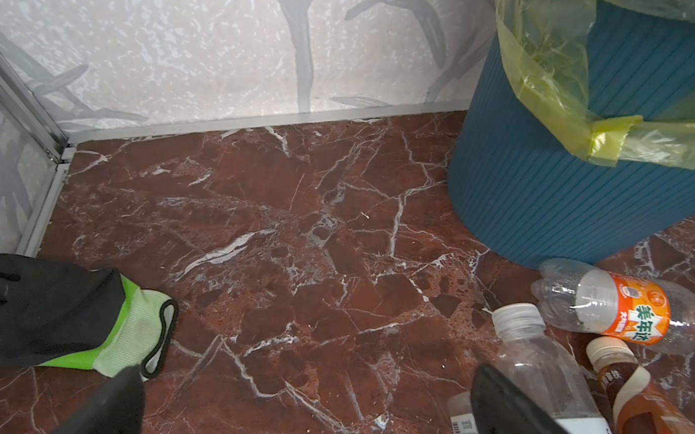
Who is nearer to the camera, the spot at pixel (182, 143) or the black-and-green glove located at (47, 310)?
Going with the black-and-green glove located at (47, 310).

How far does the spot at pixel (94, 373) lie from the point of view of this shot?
Maybe 31.4 cm.

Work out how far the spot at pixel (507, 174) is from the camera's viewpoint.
Roughly 33.8 cm.

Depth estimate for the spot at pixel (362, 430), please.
32.1 cm.

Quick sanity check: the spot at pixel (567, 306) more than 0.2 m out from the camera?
yes

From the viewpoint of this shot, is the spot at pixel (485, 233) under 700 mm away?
yes

